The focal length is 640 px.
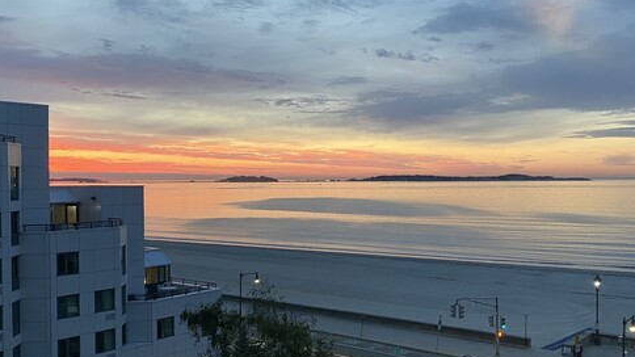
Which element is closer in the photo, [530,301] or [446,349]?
[446,349]

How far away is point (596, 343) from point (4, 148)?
1720 inches

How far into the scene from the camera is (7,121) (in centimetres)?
3175

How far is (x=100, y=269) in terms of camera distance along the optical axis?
32.1 m

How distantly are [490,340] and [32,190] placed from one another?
117ft

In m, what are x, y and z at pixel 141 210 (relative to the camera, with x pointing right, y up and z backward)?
(-10.36, -1.90, -38.23)

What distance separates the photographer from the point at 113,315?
1283 inches

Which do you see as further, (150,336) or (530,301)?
(530,301)

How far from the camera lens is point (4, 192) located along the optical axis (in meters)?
29.1

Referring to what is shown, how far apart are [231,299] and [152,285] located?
1114 inches

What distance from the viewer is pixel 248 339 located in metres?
21.8

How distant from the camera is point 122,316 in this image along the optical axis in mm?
33706

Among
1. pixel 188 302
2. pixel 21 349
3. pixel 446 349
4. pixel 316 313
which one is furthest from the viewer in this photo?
pixel 316 313

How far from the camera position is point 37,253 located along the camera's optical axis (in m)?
30.5

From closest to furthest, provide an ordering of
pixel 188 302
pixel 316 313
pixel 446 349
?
pixel 188 302 → pixel 446 349 → pixel 316 313

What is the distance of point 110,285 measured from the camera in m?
32.5

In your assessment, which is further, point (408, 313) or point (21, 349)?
point (408, 313)

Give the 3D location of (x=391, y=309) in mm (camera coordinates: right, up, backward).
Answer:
(8208, -14400, -69589)

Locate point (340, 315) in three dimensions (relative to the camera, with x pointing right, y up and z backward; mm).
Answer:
(2245, -13198, -61041)

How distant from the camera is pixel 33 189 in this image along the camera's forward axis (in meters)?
32.8

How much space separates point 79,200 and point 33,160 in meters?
4.33

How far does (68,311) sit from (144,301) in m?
4.58

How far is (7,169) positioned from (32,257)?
170 inches
